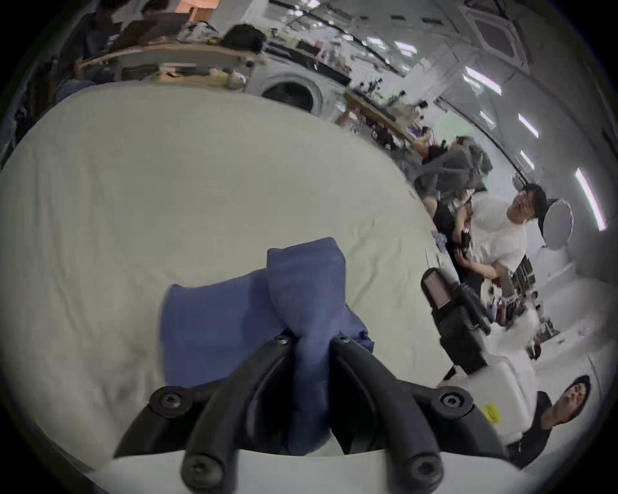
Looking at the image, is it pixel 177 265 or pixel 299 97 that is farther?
pixel 299 97

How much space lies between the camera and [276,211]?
12.30 inches

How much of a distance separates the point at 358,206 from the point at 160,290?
44.9 centimetres

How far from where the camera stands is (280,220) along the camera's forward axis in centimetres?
30.6

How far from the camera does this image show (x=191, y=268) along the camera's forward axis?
7.75 inches

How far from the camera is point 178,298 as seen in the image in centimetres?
17.0

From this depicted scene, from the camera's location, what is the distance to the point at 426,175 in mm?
1107

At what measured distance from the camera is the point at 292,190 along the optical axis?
14.21 inches

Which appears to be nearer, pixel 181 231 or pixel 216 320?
pixel 216 320

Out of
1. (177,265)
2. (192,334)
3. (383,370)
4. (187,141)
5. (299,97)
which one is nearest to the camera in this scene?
(383,370)

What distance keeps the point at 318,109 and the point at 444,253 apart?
1.133 metres

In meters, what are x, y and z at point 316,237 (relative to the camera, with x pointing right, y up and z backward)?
(0.014, 0.019, -0.329)

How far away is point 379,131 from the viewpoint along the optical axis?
3.360 metres

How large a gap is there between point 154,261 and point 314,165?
0.426 m

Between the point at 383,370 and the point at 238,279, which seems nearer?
the point at 383,370

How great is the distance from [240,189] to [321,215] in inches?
6.45

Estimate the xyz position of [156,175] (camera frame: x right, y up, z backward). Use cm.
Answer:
(-25.5, 12.2, -22.1)

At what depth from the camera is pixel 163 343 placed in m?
0.137

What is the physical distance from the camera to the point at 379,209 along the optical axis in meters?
0.518

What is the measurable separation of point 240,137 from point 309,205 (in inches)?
9.87

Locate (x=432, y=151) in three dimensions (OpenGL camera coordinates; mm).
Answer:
(922, 717, -1046)

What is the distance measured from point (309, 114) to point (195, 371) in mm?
972

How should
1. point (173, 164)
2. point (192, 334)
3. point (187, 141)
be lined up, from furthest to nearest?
1. point (187, 141)
2. point (173, 164)
3. point (192, 334)
